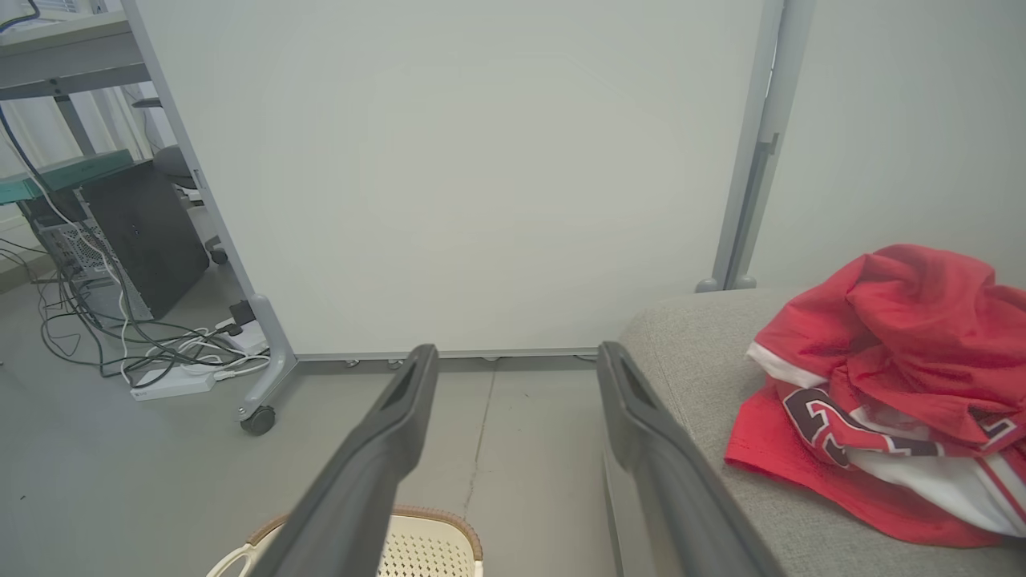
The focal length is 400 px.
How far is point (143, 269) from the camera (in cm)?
126.8
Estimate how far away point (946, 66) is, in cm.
55.9
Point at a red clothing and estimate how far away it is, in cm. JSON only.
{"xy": [890, 385], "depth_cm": 23.6}
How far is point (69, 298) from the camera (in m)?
1.168
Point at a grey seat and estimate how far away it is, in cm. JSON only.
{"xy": [689, 352], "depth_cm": 40.2}
